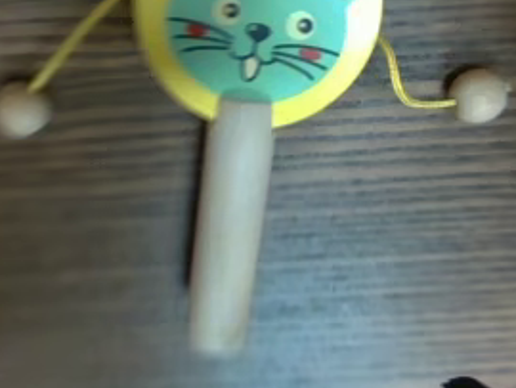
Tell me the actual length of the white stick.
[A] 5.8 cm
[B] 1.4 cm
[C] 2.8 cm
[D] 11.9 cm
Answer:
[A]
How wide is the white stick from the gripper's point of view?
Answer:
1.4 cm
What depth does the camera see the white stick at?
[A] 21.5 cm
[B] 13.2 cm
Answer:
[B]
